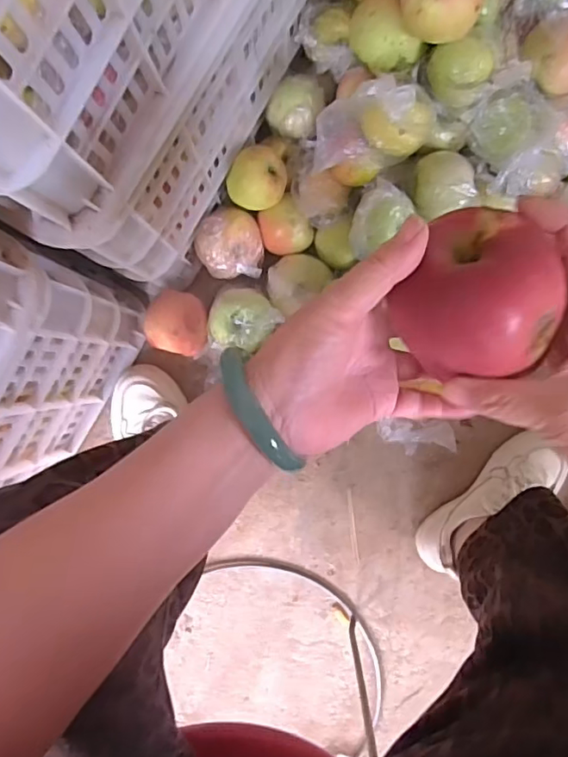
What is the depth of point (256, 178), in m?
0.597
